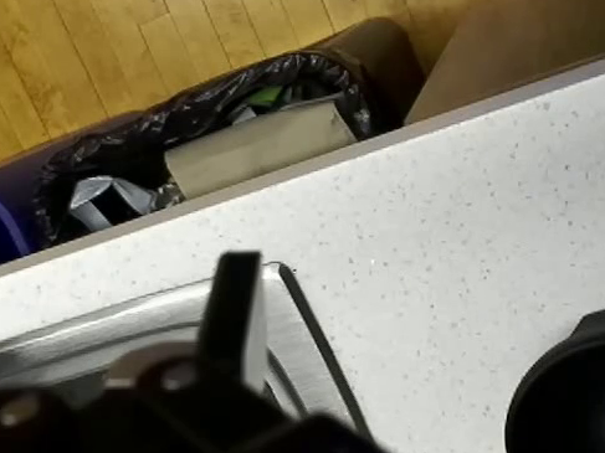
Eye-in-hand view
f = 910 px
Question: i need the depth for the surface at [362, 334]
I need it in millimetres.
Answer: 523

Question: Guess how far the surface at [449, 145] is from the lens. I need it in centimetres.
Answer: 47.4

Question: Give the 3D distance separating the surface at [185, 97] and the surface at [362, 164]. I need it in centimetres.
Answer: 51.0

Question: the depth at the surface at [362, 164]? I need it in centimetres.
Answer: 49.0

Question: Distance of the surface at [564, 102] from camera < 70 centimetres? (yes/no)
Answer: yes

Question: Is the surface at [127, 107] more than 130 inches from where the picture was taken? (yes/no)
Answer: no

